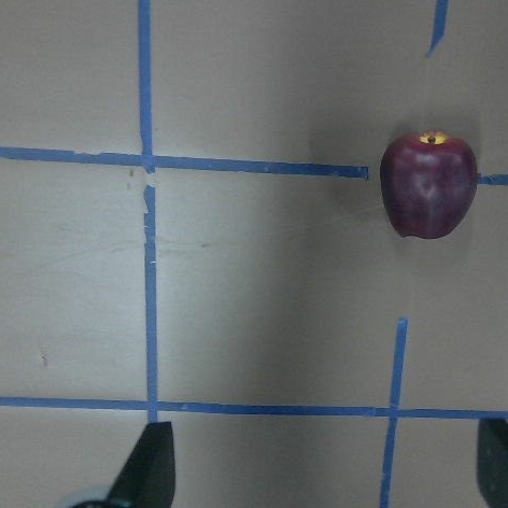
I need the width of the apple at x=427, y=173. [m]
0.073
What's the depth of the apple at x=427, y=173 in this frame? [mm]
382
